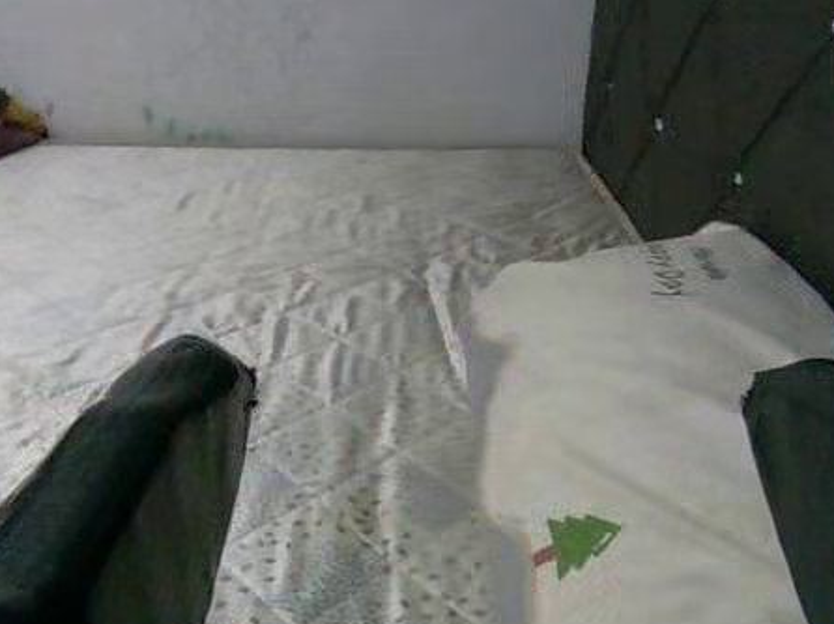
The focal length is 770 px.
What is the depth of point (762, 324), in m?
0.54
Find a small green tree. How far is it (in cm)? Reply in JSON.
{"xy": [578, 540], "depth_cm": 44.3}
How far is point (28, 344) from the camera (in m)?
0.84
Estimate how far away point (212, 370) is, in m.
0.09
